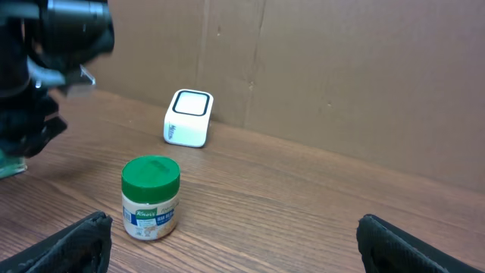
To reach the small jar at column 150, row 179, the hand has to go left.
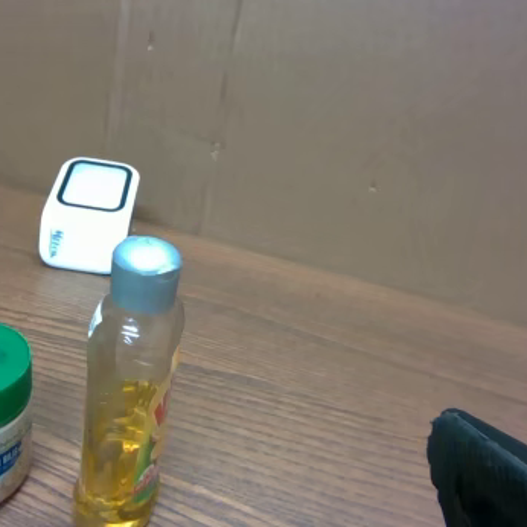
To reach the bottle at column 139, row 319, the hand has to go left.
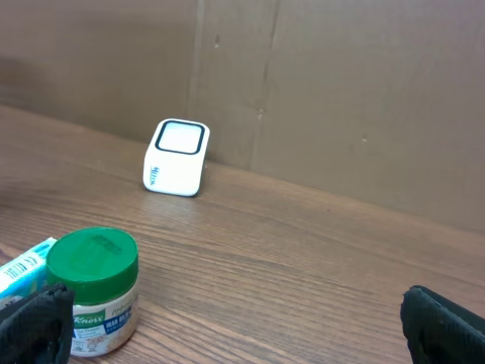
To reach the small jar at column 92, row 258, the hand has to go left.
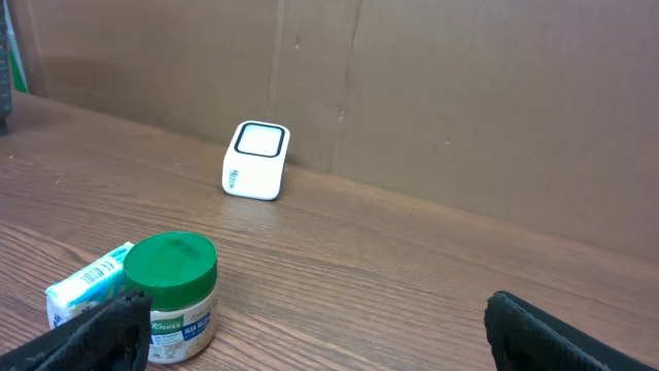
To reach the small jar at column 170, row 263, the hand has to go left.
